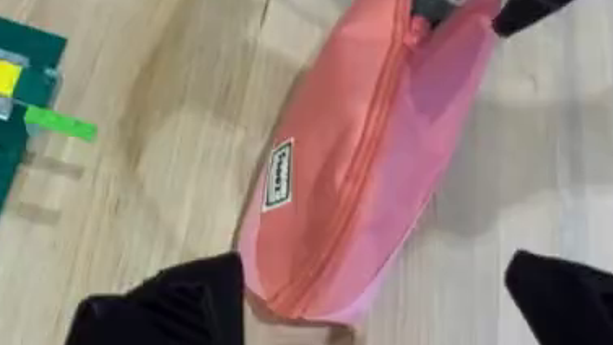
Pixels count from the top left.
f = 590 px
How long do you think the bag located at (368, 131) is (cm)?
16.5 centimetres.
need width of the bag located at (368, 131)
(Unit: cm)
9.4 centimetres.
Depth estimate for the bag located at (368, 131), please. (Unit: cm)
27.0 centimetres.
